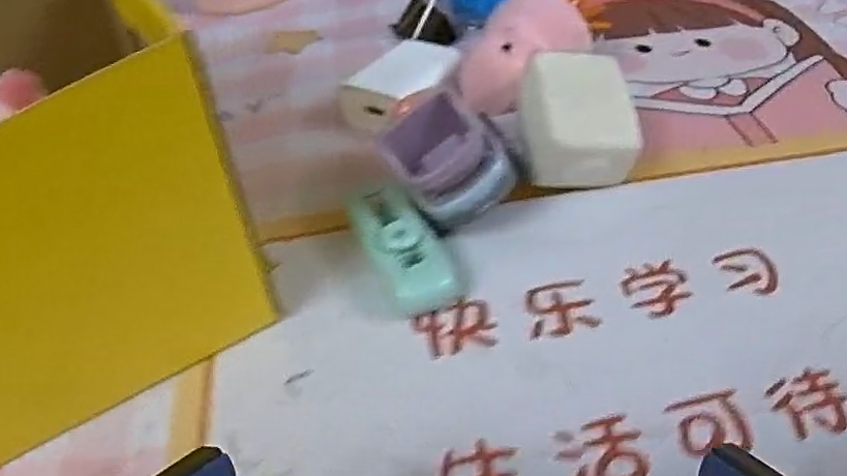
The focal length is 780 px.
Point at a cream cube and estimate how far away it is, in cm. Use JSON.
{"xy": [579, 118], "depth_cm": 29.9}
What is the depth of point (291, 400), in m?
0.252
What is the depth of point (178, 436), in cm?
24.3
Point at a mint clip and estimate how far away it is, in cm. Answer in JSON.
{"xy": [403, 241], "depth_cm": 28.0}
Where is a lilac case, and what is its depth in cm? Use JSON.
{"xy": [428, 138], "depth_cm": 28.7}
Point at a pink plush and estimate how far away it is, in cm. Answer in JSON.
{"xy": [526, 34], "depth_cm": 34.3}
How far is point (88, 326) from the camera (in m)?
0.229
